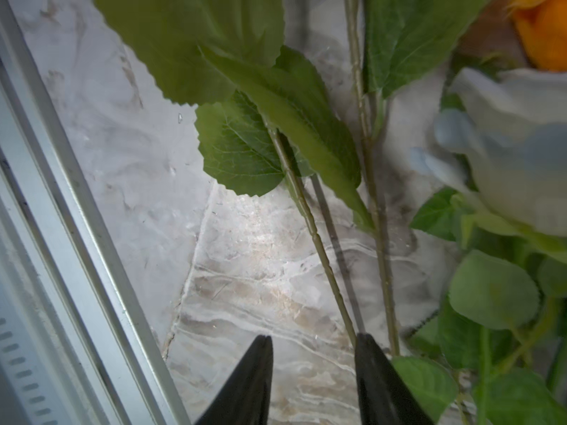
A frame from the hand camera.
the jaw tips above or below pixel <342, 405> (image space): Above.
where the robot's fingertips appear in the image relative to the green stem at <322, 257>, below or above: Below.
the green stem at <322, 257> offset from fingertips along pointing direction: 5.6 cm.
